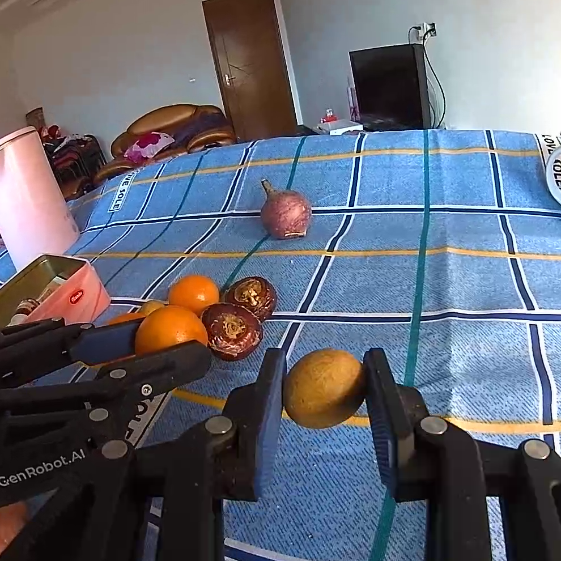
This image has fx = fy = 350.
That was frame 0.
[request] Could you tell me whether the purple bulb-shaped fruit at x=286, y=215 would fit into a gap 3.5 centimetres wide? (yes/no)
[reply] no
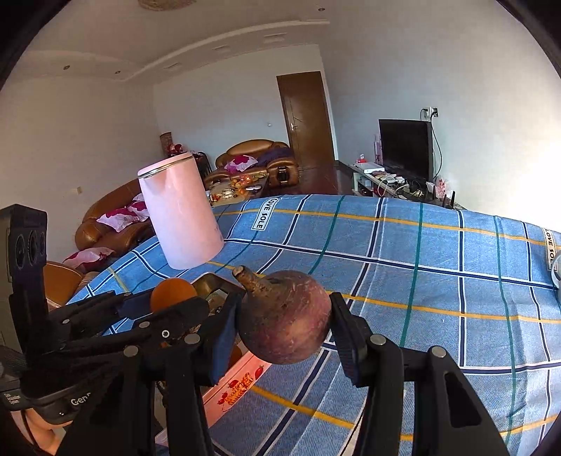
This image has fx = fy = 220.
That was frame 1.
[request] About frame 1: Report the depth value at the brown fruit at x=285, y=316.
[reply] 8.6 centimetres, roughly.
